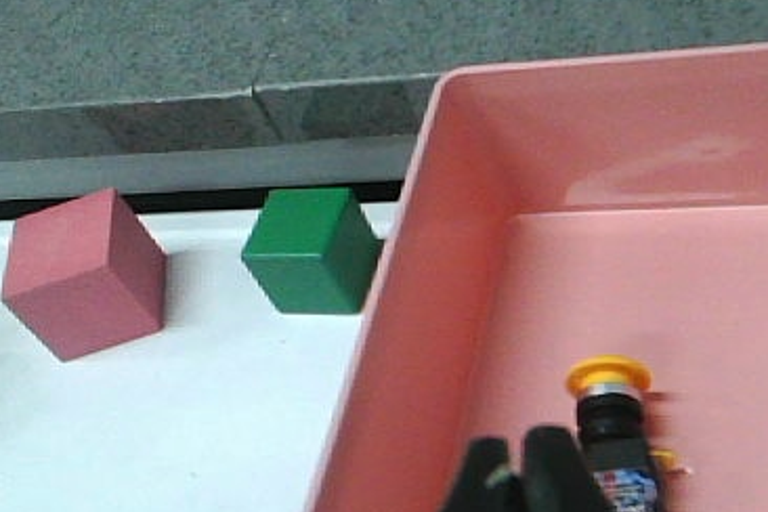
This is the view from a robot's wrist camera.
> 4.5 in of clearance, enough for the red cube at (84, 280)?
yes
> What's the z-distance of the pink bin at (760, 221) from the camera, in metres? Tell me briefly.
From where the picture was taken, the pink bin at (760, 221) is about 0.521 m away.
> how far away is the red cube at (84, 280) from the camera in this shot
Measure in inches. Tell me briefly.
The red cube at (84, 280) has a depth from the camera of 21.1 in.
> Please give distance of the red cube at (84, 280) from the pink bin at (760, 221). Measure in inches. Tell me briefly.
Going straight from the red cube at (84, 280) to the pink bin at (760, 221) covers 13.7 in.
